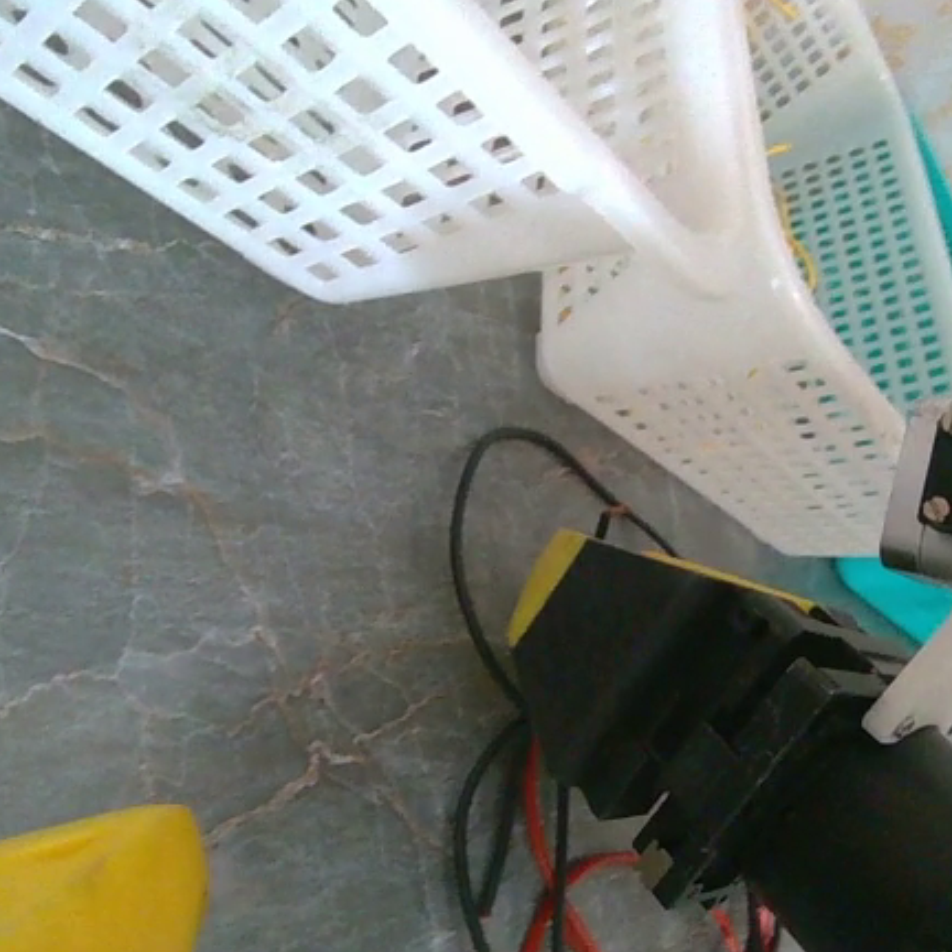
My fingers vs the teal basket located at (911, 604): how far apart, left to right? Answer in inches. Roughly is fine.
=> For the teal basket located at (911, 604): 7 inches to the right.
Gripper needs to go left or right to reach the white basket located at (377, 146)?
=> Left, judging by the image.
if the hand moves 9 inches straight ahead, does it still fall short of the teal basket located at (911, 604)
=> yep
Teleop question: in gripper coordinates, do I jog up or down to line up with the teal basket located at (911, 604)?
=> For pointing at the teal basket located at (911, 604), the required vertical shift in the gripper frame is down.
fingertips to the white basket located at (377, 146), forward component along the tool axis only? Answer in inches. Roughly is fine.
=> Roughly 4 inches ahead of the tips.
